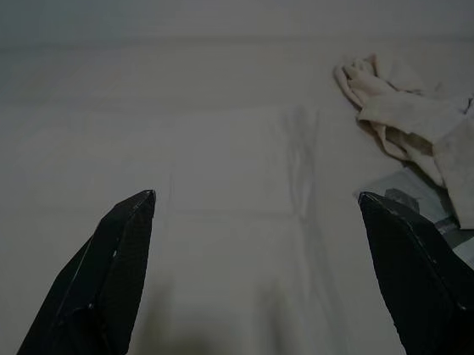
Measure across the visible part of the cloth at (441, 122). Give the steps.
Physical span: about 14.5 cm
Edge pixels: (404, 160), (469, 95)
Span in the image = sqrt((469 - 404)^2 + (160 - 95)^2) = 92 px
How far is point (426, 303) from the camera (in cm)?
7.5
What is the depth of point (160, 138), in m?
0.373
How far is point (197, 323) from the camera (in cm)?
24.2
